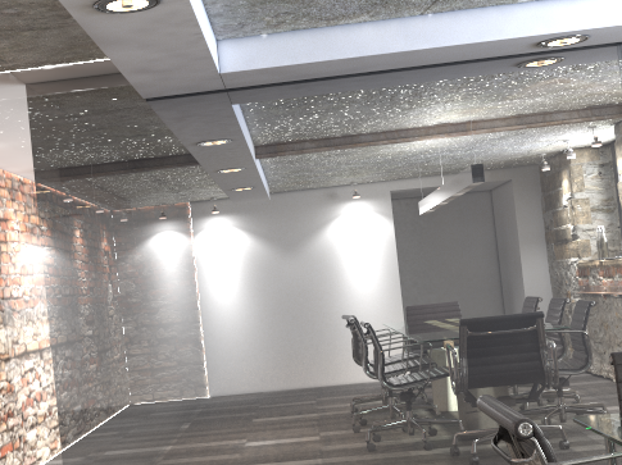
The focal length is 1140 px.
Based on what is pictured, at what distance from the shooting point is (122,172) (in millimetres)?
5025

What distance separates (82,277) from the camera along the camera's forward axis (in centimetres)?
500

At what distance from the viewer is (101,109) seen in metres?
5.04

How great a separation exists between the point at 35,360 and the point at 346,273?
1.40m

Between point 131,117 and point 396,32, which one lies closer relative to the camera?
point 396,32

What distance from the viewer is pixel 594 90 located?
505 centimetres

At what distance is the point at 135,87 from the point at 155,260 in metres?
0.79

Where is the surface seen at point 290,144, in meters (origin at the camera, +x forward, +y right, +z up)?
(5.04, -0.09, 0.39)

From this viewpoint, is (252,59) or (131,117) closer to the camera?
(252,59)

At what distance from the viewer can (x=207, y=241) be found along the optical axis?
501cm

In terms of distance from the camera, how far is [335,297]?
5.01 m

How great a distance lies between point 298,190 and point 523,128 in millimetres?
1004

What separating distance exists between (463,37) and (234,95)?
3.41 ft

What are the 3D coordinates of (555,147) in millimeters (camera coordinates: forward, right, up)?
(5044, 1045, 363)

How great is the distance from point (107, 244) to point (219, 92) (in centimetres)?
84

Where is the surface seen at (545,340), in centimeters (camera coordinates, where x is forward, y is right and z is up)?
(501, 100, -46)

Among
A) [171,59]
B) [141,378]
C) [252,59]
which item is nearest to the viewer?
[171,59]

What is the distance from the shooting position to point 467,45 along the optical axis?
468 centimetres

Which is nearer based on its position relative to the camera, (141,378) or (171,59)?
(171,59)

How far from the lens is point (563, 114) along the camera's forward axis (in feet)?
16.6

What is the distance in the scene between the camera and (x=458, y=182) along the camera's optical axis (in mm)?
5034

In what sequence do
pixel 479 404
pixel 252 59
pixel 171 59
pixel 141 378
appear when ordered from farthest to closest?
1. pixel 141 378
2. pixel 252 59
3. pixel 171 59
4. pixel 479 404

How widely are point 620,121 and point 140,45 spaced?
2.21 metres
